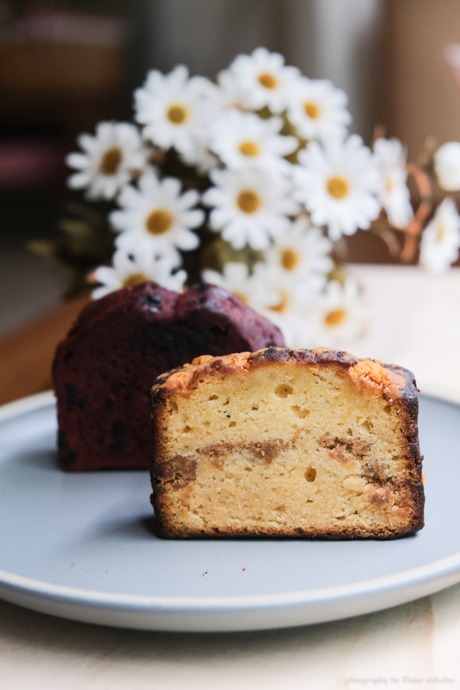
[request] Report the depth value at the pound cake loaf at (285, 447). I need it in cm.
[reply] It's 34.4 cm away.
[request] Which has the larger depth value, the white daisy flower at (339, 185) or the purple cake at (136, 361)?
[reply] The white daisy flower, it's more distant.
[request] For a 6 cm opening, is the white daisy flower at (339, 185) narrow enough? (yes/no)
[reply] Yes
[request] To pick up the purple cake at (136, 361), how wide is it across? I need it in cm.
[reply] Close to 7.4 cm.
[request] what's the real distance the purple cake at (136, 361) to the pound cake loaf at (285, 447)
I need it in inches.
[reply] Around 3.1 in.
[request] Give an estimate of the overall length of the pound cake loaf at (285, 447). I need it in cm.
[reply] I'd guess 7.6 cm.
